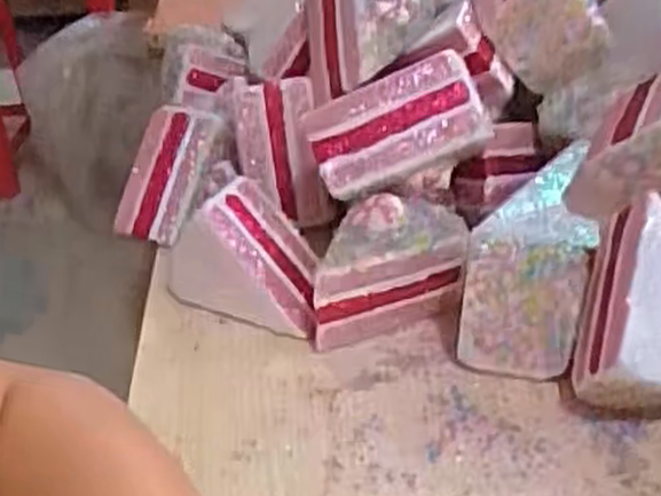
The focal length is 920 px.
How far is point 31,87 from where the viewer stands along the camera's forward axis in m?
2.32

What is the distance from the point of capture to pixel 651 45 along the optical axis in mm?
535

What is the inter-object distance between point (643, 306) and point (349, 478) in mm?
143

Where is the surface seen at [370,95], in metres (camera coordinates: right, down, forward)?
(0.020, -0.079, 0.481)

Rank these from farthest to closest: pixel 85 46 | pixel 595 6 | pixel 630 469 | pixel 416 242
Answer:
pixel 85 46, pixel 595 6, pixel 416 242, pixel 630 469

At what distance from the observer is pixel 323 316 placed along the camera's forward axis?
0.46 meters

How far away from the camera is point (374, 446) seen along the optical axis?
1.334 ft

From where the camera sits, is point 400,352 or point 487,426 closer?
point 487,426

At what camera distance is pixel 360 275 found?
0.45m

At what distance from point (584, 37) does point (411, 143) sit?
0.409ft

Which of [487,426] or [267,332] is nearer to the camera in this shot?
[487,426]

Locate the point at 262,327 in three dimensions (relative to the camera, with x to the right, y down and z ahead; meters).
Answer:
(-0.036, 0.042, 0.482)

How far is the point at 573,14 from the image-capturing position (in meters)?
0.51

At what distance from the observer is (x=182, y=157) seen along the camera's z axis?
56.8 cm

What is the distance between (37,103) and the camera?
2319mm

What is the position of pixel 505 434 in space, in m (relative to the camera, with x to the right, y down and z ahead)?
(0.077, 0.083, 0.414)

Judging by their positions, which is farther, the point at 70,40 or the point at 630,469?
the point at 70,40

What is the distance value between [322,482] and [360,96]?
204 mm

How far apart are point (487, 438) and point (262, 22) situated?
1.460 ft

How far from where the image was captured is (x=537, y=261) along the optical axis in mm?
434

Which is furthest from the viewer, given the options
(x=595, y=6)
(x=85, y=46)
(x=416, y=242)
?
(x=85, y=46)

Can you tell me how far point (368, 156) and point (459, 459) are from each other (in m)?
0.16

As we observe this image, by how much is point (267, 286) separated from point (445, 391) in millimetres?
104
